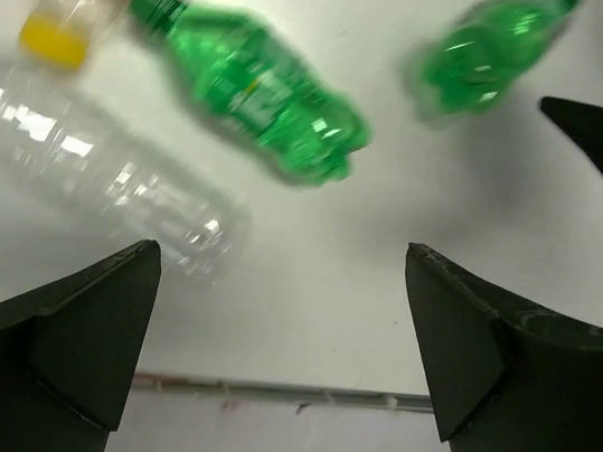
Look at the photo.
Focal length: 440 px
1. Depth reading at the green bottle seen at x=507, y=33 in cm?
29cm
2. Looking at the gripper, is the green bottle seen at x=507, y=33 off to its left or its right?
right
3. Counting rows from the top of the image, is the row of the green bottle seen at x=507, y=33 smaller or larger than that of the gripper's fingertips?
smaller
